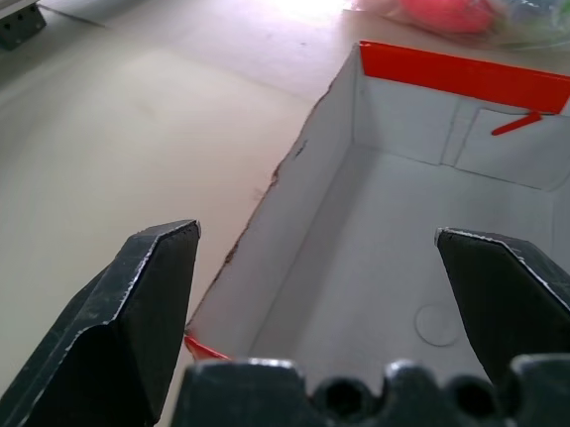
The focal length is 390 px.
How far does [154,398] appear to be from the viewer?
0.217ft

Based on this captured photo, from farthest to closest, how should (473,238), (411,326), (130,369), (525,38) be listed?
(525,38), (411,326), (473,238), (130,369)

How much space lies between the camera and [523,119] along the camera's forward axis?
8.95 inches

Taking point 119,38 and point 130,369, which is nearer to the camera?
point 130,369

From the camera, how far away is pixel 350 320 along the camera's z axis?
21.4 cm

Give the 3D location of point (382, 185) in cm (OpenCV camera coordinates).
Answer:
(6.8, -2.0, 27.4)

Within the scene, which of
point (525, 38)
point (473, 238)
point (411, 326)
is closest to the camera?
point (473, 238)

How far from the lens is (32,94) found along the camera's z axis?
351 mm

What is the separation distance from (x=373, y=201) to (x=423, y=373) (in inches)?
8.72

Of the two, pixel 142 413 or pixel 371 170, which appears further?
pixel 371 170

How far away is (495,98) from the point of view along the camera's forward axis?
0.225m

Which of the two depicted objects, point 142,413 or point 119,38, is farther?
point 119,38

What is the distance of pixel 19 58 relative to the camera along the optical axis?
1.262 feet

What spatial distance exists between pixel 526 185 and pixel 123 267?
27.7 centimetres

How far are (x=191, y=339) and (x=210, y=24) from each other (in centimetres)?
37.1

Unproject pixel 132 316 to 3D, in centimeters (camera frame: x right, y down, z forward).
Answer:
(-2.4, 1.6, 6.1)

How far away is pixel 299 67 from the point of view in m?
0.356

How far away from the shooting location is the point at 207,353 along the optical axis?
0.445ft

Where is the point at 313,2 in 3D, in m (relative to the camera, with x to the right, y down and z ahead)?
(0.032, -0.230, 0.426)

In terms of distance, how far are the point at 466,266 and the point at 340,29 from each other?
14.35 inches

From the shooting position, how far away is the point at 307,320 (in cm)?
21.7

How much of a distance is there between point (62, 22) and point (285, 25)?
0.799ft

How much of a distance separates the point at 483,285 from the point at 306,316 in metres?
0.147
